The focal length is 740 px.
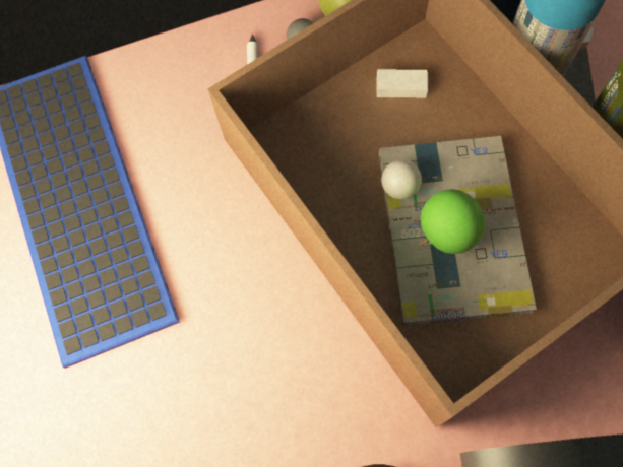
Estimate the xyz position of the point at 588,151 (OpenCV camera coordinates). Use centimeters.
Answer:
(28.9, -8.5, 77.6)

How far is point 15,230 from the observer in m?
0.849

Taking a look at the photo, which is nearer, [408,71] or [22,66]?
[408,71]

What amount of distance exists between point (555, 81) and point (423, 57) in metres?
0.193

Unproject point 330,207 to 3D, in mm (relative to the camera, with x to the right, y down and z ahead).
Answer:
(22, -29, 840)

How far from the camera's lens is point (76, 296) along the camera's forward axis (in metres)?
0.806

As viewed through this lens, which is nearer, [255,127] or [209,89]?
[209,89]

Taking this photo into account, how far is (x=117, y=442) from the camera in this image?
77.0 cm

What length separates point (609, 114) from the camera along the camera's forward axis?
743mm

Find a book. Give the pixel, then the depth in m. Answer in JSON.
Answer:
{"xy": [475, 270], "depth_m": 0.792}

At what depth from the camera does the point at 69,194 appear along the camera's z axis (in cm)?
84.3

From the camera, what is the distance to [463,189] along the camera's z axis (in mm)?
822

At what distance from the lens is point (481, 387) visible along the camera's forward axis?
65.6 centimetres

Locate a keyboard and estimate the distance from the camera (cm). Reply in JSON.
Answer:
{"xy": [79, 213], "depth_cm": 83.8}

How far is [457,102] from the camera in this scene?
877 millimetres

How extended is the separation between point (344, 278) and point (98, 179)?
1.060ft

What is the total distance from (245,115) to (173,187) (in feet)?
0.391

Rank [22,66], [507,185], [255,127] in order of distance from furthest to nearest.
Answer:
[22,66]
[255,127]
[507,185]

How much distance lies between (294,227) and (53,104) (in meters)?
0.335

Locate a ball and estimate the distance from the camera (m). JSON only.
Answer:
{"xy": [401, 179], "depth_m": 0.784}
